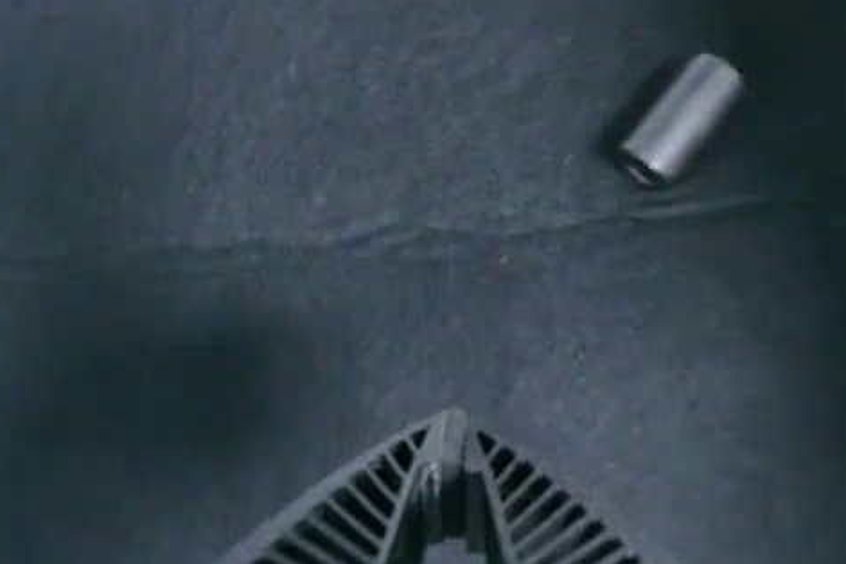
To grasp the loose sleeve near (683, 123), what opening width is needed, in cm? 1.8cm
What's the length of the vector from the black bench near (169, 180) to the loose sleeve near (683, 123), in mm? 142mm
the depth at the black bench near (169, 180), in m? 0.229m
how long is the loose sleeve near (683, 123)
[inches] 1.5in
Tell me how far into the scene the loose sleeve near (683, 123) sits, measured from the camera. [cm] 21.4cm
